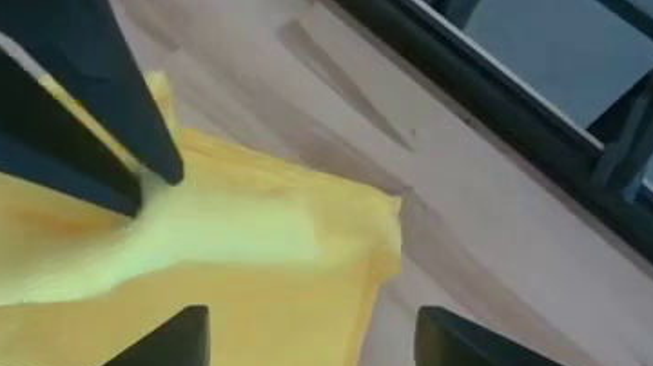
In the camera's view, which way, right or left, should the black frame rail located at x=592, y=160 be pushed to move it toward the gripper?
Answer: Left
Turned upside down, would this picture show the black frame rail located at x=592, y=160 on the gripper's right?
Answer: No
